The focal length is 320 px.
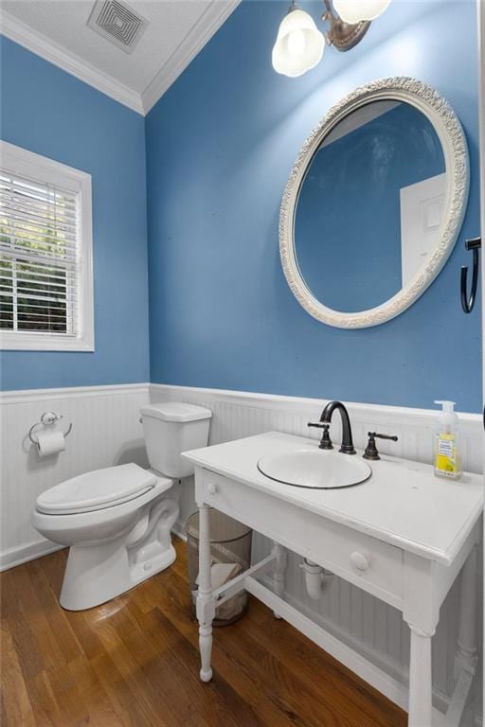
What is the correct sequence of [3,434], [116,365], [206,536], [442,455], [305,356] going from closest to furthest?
[442,455]
[206,536]
[305,356]
[3,434]
[116,365]

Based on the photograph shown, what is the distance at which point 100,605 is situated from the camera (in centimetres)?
136

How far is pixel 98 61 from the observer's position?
1.84 metres

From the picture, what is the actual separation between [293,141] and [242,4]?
824 mm

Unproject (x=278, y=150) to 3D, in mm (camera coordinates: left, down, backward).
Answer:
(-150, -876, -1300)

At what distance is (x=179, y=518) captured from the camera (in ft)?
6.26

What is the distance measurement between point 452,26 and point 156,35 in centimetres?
157

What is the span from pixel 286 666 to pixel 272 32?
2.44 m

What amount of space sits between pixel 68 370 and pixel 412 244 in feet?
5.92

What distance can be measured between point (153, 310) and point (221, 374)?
0.82 metres

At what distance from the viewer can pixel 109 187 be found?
201cm

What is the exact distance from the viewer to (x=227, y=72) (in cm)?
155

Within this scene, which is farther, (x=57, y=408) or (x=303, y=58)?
(x=57, y=408)

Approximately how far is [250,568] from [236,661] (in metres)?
0.28

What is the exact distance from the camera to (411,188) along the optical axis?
94 centimetres

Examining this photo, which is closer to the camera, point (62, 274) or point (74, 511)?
point (74, 511)

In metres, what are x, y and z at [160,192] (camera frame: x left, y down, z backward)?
(0.53, -1.10, -2.04)

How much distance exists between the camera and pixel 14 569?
5.28ft

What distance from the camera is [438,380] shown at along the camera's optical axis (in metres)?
0.90

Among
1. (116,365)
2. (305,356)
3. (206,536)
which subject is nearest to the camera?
(206,536)

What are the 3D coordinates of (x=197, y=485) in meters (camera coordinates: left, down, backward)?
(0.15, 0.40, -1.03)

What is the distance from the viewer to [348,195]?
42.9 inches

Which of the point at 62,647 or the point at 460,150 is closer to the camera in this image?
the point at 460,150
